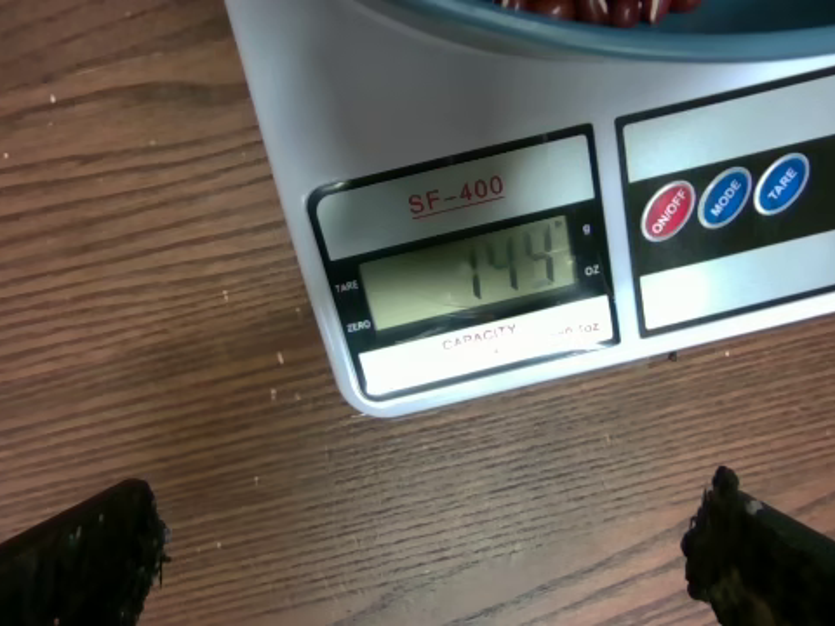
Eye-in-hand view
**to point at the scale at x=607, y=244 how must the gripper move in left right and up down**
The move is 4.3 centimeters to the right and 2.7 centimeters up.

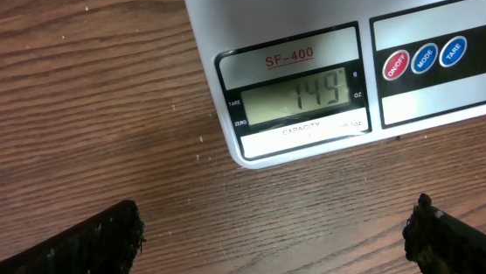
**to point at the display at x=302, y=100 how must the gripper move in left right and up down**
The move is 1.1 centimeters to the right and 1.8 centimeters up.

